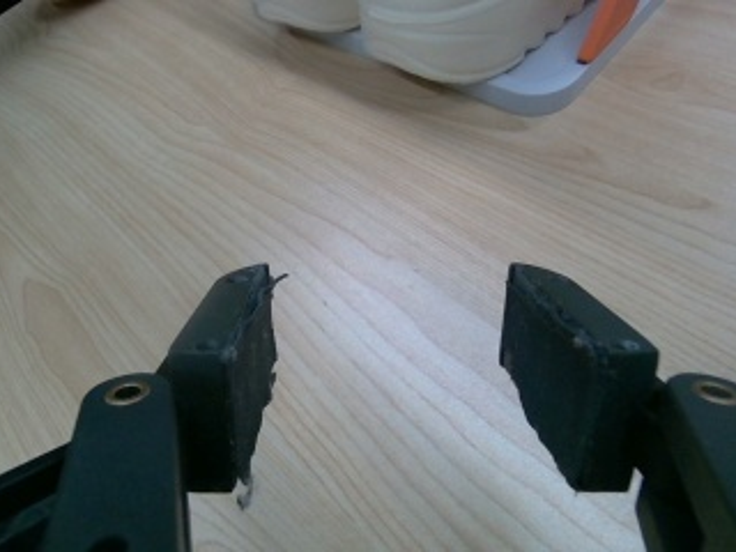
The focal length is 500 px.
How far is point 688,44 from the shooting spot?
25.0cm

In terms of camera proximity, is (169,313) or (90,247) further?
(90,247)

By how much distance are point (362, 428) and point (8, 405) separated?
16.6 cm

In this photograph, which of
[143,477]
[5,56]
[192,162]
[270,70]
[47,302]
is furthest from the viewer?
[5,56]

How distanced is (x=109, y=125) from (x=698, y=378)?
0.343m

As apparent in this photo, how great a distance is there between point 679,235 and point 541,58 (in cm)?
11.0

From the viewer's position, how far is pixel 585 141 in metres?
0.232

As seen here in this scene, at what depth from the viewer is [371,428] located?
18.3 centimetres

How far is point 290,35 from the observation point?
325 mm

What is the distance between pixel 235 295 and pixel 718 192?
205 mm

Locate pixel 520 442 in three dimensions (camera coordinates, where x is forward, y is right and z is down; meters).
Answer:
(0.171, 0.052, 0.056)

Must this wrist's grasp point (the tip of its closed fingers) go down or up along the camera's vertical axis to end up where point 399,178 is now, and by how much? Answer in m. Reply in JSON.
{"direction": "up", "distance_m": 0.054}

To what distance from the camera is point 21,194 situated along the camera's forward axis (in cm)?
29.7

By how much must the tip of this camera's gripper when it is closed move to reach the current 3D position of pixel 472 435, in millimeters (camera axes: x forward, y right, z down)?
(63, 32, 49)

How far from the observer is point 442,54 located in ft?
0.757

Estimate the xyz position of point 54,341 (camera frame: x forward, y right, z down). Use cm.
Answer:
(23.3, -15.1, 3.1)

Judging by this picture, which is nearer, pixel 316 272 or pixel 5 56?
pixel 316 272

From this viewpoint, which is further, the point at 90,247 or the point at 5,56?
the point at 5,56

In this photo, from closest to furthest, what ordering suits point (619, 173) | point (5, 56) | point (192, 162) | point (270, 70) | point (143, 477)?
point (143, 477) < point (619, 173) < point (192, 162) < point (270, 70) < point (5, 56)

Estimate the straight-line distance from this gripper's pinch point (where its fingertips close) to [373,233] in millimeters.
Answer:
119

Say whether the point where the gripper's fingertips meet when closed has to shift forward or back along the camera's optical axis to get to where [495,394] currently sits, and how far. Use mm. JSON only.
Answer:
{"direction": "forward", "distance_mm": 68}

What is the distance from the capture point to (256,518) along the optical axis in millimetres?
175

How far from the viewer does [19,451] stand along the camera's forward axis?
0.678 feet

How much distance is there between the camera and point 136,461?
5.6 centimetres

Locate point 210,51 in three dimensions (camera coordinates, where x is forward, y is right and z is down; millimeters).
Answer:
(335, -108, -153)

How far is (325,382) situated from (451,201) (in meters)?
0.100

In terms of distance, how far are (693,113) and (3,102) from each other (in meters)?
0.440
